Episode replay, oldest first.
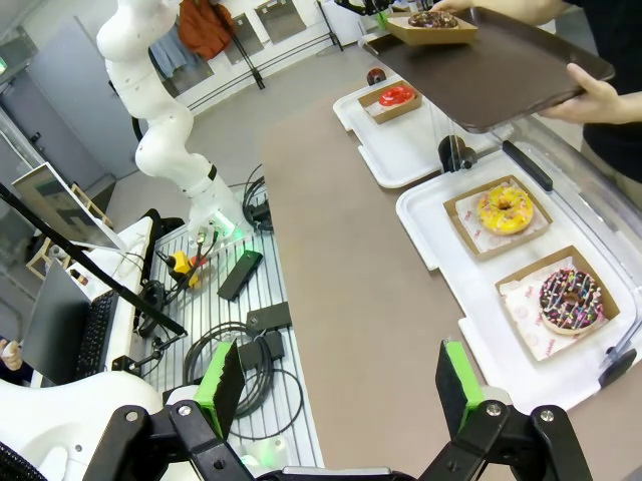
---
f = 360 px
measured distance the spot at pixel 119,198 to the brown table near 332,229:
3.79 m
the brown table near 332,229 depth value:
0.71 m
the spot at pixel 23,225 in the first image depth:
2.54 m
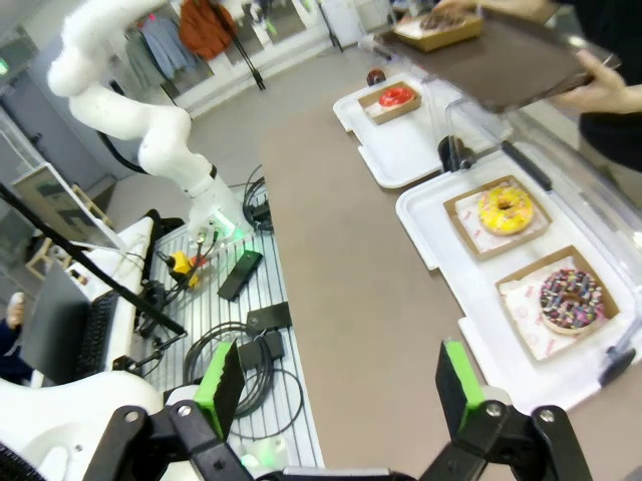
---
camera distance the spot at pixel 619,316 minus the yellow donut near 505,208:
-0.17 m
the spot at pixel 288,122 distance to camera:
1.08 m
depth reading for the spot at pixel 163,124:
0.84 m
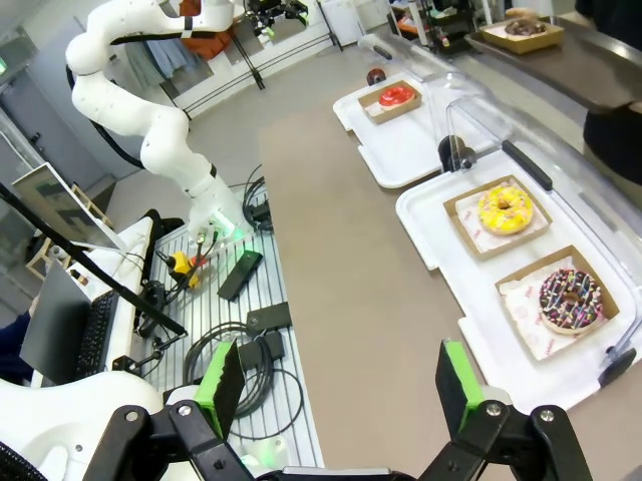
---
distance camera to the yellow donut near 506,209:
0.54 m
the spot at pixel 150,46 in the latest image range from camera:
3.23 m
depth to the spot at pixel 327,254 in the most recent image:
0.68 m
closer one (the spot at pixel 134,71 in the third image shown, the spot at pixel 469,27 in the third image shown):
the spot at pixel 469,27 in the third image shown
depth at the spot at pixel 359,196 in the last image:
0.74 m
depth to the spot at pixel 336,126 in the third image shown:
0.95 m
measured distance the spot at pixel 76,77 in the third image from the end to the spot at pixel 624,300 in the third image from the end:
4.77 m
